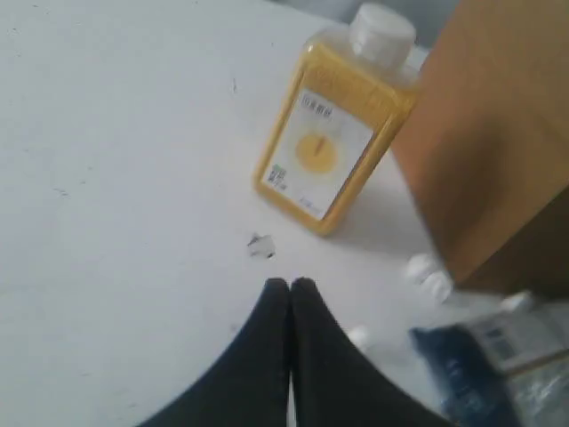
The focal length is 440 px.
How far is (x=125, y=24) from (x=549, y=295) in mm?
507

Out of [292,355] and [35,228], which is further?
[35,228]

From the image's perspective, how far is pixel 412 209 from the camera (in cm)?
42.0

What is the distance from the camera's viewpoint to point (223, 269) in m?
0.294

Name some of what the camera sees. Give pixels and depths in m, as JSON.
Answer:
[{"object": "bottle", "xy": [333, 143], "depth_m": 0.296}]

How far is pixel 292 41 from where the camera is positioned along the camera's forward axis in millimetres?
619

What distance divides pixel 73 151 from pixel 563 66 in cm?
34.3

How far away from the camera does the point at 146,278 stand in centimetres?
26.8

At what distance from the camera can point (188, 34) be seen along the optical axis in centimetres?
52.0

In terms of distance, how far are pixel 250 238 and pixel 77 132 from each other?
0.508 ft

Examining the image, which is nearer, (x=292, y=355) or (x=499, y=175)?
(x=292, y=355)

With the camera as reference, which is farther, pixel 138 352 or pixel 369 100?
pixel 369 100

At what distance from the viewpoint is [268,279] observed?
0.282 m

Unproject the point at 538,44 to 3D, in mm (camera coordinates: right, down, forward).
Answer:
(177, -103, 308)

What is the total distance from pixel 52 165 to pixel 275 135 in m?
0.155

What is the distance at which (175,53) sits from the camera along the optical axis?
1.562 ft

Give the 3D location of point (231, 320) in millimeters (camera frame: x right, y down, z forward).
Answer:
(-32, 78, 269)

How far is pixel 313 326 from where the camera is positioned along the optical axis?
9.0 cm
